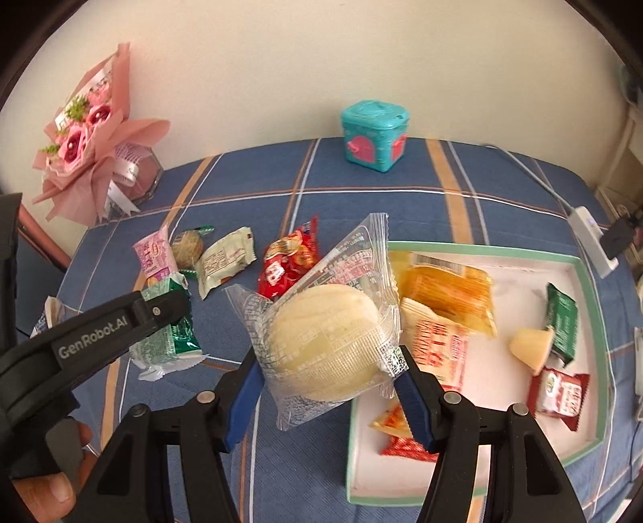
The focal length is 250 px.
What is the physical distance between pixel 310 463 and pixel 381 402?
0.269 ft

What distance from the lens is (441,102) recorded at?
0.291 meters

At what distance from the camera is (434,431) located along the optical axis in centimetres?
6.2

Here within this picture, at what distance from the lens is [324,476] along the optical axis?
0.532 feet

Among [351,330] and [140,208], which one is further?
[140,208]

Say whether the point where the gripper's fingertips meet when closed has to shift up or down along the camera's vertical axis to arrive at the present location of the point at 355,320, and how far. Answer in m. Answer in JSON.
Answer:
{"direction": "up", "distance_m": 0.022}

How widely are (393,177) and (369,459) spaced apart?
1.083 ft

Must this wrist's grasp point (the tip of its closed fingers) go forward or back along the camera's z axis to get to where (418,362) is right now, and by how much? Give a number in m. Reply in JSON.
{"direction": "forward", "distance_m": 0.023}

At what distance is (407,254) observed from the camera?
211mm

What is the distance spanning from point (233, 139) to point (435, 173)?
367 mm

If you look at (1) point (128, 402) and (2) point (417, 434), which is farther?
(1) point (128, 402)

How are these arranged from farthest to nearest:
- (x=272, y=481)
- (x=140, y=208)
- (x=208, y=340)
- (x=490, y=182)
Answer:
(x=140, y=208), (x=490, y=182), (x=208, y=340), (x=272, y=481)

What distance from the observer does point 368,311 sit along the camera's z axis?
0.316 ft

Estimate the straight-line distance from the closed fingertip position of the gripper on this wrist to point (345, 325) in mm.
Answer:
41

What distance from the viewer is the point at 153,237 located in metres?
0.244

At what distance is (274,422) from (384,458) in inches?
3.94

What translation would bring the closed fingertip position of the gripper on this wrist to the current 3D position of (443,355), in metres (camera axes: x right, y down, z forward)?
(0.080, 0.012, 0.022)

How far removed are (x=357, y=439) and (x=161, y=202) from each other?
0.487m

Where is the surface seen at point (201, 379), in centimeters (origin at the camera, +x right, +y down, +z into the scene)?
(-12.7, 9.8, 21.7)

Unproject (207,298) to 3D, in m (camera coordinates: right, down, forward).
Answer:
(-0.136, 0.017, 0.261)

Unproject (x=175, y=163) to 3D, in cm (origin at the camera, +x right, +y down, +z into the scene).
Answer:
(-34.1, -27.1, 43.5)

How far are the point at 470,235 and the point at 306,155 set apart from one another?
0.903 ft

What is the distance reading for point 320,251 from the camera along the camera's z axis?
263 millimetres

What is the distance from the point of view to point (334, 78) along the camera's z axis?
28.8 cm

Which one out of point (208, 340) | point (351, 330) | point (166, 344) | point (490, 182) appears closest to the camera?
point (351, 330)

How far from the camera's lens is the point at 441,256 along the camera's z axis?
228mm
